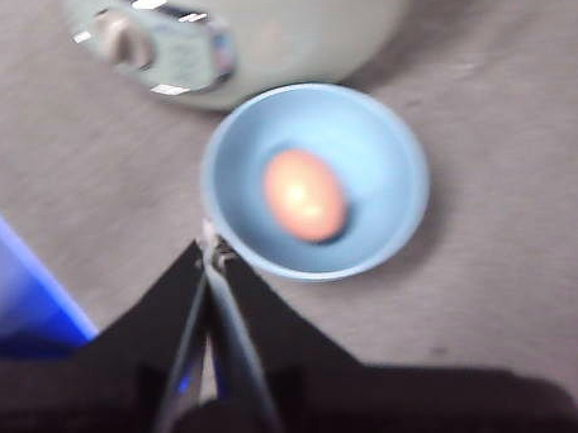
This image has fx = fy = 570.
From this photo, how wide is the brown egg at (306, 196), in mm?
43mm
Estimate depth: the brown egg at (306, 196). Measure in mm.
335mm
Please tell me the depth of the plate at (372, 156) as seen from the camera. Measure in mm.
357mm
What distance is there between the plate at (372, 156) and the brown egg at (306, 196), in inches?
2.2in
